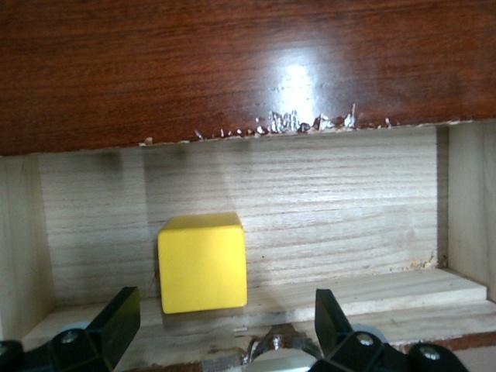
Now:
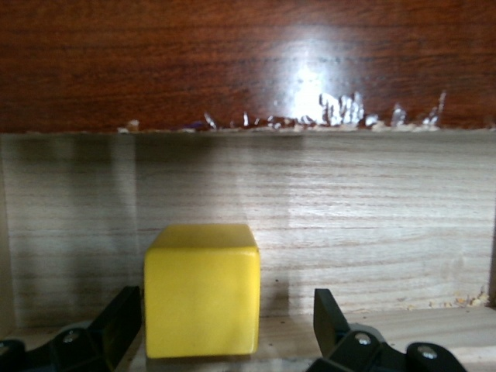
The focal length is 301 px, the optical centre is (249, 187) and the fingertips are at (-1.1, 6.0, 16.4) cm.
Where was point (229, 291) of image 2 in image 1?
[222, 260]
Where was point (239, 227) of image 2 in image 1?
[229, 215]
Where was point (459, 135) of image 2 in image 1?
[396, 130]
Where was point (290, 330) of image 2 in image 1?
[275, 294]
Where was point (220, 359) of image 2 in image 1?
[220, 313]
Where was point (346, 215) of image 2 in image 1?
[315, 200]
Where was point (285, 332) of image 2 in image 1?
[271, 296]
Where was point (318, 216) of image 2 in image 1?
[293, 202]
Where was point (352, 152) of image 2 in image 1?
[316, 149]
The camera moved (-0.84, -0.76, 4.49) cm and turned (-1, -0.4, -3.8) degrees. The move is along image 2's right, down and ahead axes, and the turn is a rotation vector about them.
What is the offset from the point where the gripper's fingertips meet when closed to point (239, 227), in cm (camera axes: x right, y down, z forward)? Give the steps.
Same point in image 1: (229, 215)
Lens distortion: small
Corrected for the turn = (229, 215) rotated by (1, 0.4, 3.8) degrees = (230, 208)
Shift in y = 208 - 227 = -19 px
Pixels from centre = 208 - 187 = 21 px
Depth = (focal length * move down - pixels from centre * move ahead) / shift = (301 * (-0.76) - 21 * 4.49) / (-19) = (-228.76 - 94.29) / (-19) = -323.05 / (-19) = 17.0 cm
Right of the camera = (x - centre x) * depth / focal length = (239 - 249) * 17.0 / 301 = -0.6 cm
Down from the camera = (y - centre y) * depth / focal length = (227 - 187) * 17.0 / 301 = 2.3 cm
Offset = (right, down, depth) - fingertips = (-0.6, 2.3, 17.0) - (-1.1, 6.0, 16.4) = (0.5, -3.7, 0.6) cm
If I closed now, would that point be between the fingertips? no
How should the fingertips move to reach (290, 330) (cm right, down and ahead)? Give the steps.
Same point in image 1: (275, 294)
Lens distortion: small
Corrected for the turn = (275, 294) rotated by (1, 0.4, 3.8) degrees = (270, 290)
Shift in y = 290 - 330 = -40 px
Pixels from centre = 290 - 187 = 103 px
Depth = (focal length * move down - pixels from centre * move ahead) / shift = (301 * (-0.76) - 103 * 4.49) / (-40) = (-228.76 - 462.47) / (-40) = -691.23 / (-40) = 17.3 cm
Right of the camera = (x - centre x) * depth / focal length = (290 - 249) * 17.3 / 301 = 2.4 cm
Down from the camera = (y - centre y) * depth / focal length = (330 - 187) * 17.3 / 301 = 8.2 cm
Offset = (right, down, depth) - fingertips = (2.4, 8.2, 17.3) - (-1.1, 6.0, 16.4) = (3.5, 2.2, 0.9) cm
If I closed now, would that point be between the fingertips? no
